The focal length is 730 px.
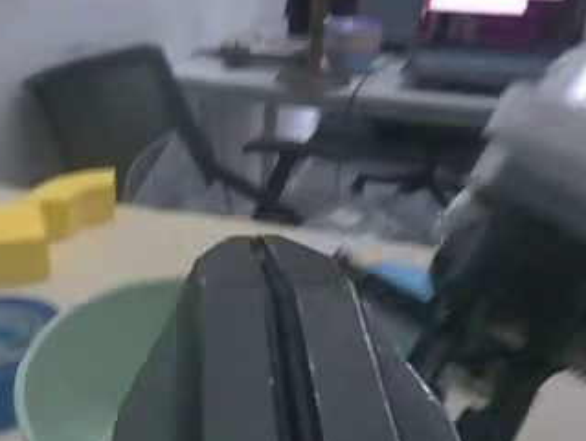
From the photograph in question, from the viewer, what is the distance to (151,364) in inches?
2.86

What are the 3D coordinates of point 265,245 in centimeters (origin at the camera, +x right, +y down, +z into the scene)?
(-0.4, 0.3, 9.0)

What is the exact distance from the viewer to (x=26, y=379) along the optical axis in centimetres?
32.8

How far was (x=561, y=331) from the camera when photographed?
0.703 ft

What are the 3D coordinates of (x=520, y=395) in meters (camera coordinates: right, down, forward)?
(0.069, 0.054, 0.231)

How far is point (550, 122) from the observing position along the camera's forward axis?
20.4cm

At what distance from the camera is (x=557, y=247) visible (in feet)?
0.667

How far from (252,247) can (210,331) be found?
22mm

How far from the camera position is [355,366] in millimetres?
70

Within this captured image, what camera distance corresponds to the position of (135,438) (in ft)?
0.213

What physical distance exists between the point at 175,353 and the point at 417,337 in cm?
17.6

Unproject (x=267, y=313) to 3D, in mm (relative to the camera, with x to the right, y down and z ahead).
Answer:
(-3, 9, 75)

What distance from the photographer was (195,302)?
75 mm

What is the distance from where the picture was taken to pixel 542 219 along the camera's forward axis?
0.202 metres
